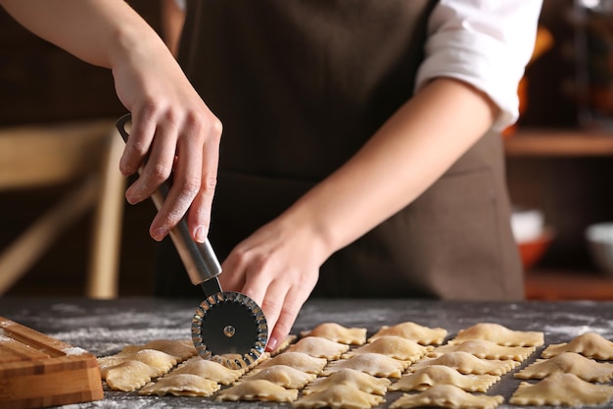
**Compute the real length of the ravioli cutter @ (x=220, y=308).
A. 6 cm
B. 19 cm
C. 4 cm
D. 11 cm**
B.

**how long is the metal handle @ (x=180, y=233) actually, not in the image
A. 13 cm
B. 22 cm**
A.

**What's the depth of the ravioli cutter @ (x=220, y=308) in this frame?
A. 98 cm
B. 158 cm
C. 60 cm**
A.

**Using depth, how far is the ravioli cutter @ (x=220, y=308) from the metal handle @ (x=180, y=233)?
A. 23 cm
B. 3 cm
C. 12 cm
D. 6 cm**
D.

